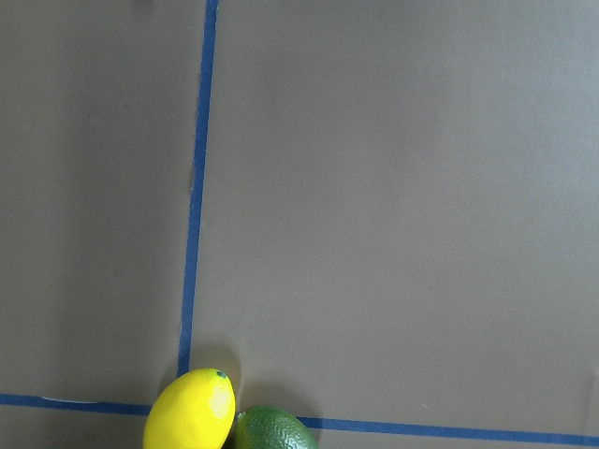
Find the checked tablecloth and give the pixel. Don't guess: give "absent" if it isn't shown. absent
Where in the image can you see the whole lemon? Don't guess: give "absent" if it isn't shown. column 192, row 412
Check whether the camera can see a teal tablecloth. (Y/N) N
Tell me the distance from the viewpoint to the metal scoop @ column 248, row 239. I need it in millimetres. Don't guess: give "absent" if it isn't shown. absent
